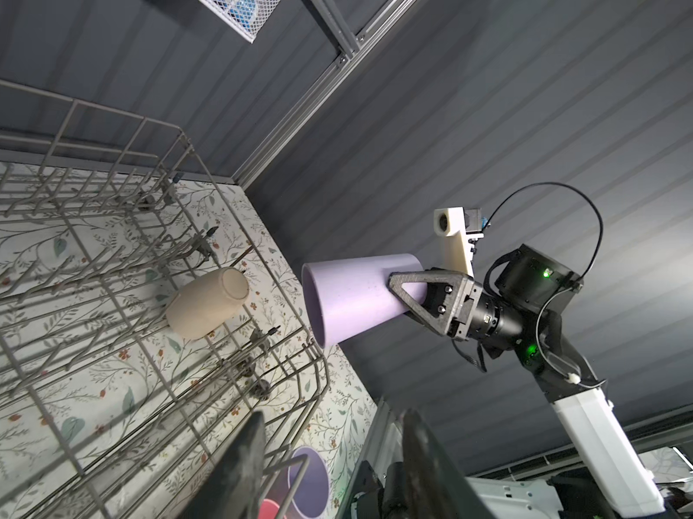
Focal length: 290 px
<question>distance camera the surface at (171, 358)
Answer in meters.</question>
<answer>0.429 meters</answer>
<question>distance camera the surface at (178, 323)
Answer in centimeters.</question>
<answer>40.3 centimeters</answer>
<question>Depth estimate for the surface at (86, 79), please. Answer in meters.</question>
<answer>0.405 meters</answer>
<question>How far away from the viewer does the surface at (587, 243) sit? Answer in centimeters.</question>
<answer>62.8 centimeters</answer>
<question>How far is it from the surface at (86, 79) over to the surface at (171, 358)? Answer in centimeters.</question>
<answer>40.2 centimeters</answer>
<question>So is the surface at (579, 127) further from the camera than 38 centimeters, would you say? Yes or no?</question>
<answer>yes</answer>
